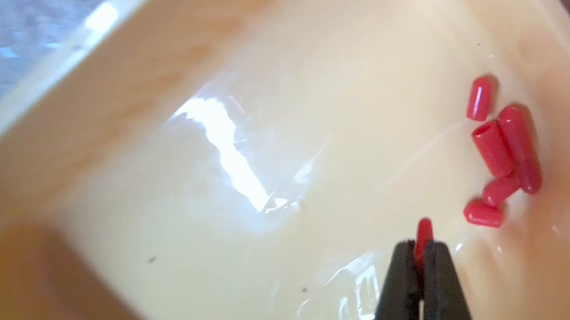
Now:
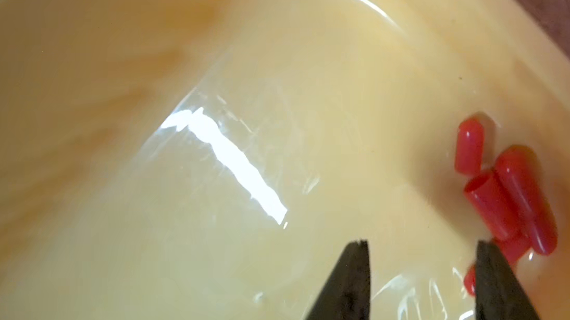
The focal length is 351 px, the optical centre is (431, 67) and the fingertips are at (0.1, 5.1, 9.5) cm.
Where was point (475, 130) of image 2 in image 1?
[486, 87]
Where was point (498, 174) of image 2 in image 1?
[500, 124]
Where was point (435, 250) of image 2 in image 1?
[441, 182]
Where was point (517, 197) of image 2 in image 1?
[513, 144]
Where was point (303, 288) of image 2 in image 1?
[334, 201]
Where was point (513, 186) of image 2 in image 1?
[511, 135]
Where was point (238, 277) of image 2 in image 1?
[284, 185]
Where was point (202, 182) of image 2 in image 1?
[267, 103]
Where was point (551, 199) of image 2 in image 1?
[539, 149]
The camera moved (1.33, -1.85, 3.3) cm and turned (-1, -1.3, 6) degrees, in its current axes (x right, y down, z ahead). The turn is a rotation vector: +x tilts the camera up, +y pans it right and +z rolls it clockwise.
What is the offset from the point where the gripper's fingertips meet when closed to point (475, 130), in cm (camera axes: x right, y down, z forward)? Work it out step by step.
Match in image 1: (486, 87)
Lens distortion: small
Without the rotation = (486, 87) rotated by (1, 1.3, -6) degrees = (496, 75)
Shift in y = 75 - 130 = -55 px
Pixels from centre = 75 - 67 = 8 px
Depth = (focal length * move down - pixels from centre * move ahead) / shift = (351 * (-1.85) - 8 * 3.3) / (-55) = (-649.35 - 26.4) / (-55) = -675.75 / (-55) = 12.3 cm
Right of the camera = (x - centre x) * depth / focal length = (475 - 431) * 12.3 / 351 = 1.5 cm
Down from the camera = (y - centre y) * depth / focal length = (130 - 67) * 12.3 / 351 = 2.2 cm
Offset = (right, down, depth) - fingertips = (1.5, 2.2, 12.3) - (0.1, 5.1, 9.5) = (1.4, -2.9, 2.8) cm
Between the fingers? no
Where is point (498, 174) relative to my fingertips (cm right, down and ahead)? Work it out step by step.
Match in image 1: (500, 124)
Lens distortion: small
Without the rotation = (500, 124) rotated by (1, 1.3, -6) degrees = (513, 110)
Shift in y = 110 - 174 = -64 px
Pixels from centre = 110 - 67 = 43 px
Depth = (focal length * move down - pixels from centre * move ahead) / shift = (351 * (-1.85) - 43 * 3.3) / (-64) = (-649.35 - 141.9) / (-64) = -791.25 / (-64) = 12.4 cm
Right of the camera ~ 2.4 cm
Down from the camera ~ 3.5 cm
Offset = (right, down, depth) - fingertips = (2.4, 3.5, 12.4) - (0.1, 5.1, 9.5) = (2.3, -1.6, 2.9) cm
Between the fingers? no
